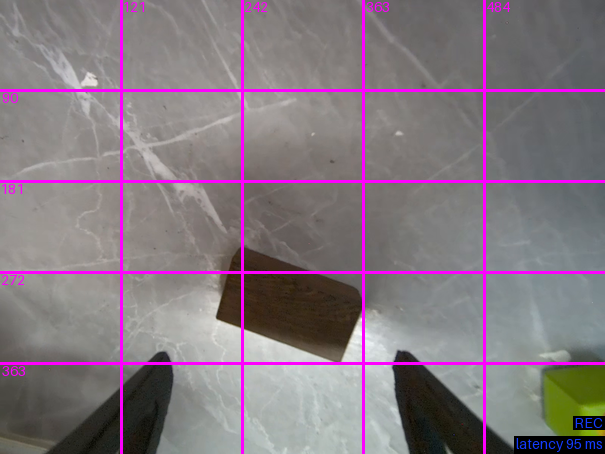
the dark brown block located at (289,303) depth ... 11.1 cm
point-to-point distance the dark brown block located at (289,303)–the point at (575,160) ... 13.1 cm
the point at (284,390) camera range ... 13.8 cm
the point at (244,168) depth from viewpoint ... 11.3 cm
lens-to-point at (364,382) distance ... 13.7 cm
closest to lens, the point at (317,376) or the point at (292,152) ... the point at (292,152)
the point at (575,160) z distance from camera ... 11.4 cm
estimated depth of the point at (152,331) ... 13.0 cm
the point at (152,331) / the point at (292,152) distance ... 11.3 cm
